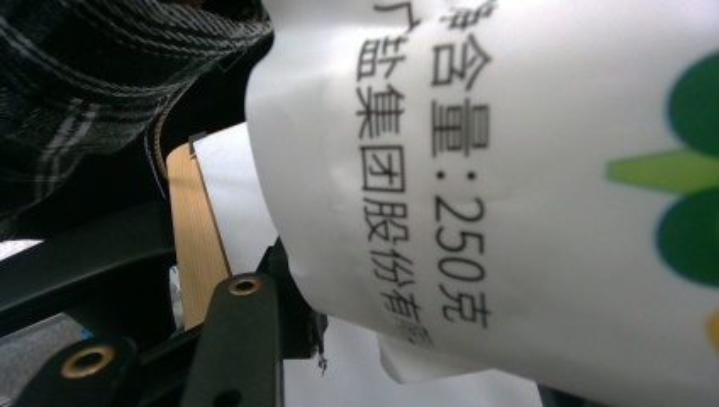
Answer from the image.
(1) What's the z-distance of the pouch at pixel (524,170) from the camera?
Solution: about 4.7 cm
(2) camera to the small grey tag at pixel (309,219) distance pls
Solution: The camera can't see the small grey tag from here.
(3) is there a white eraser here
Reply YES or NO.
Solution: NO
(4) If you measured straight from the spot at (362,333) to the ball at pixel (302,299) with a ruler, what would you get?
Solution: There isn't a ball in this view.
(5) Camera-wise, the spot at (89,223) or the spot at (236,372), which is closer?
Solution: the spot at (236,372)
